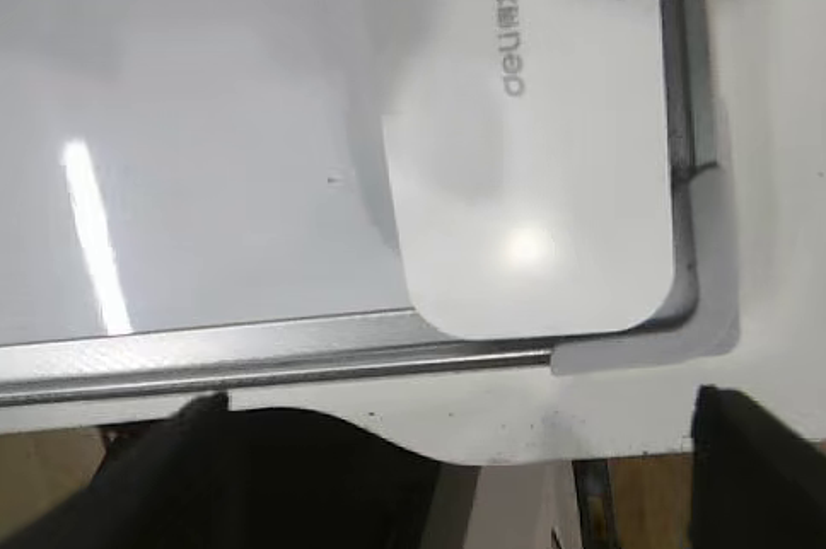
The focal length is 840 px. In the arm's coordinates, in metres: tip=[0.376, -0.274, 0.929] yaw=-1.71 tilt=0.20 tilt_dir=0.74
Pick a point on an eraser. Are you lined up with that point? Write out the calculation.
Eraser: pixel (533, 149)
Going straight down, the gripper lands at: (504, 287)
Error right in the image ≈ 0.006 m
Error up in the image ≈ 0.032 m
Image right, in the arm's axes = (cos(yaw), sin(yaw)) = (cos(-1.71), sin(-1.71)) = (-0.139, -0.990)
Image up, in the arm's axes = (-sin(yaw), cos(yaw)) = (0.990, -0.139)
Move = error right × image right + error up × image up = 0.006 × (-0.139, -0.990) + 0.032 × (0.990, -0.139) = (0.031, -0.010) m
Target = tip + move = (0.376, -0.274) + (0.031, -0.010) = (0.407, -0.284) m
Distance to move = √(0.031² + (-0.010)²) = 0.033 m
Lined up (within 0.02 m)? 0.033 ≥ 0.02, so no
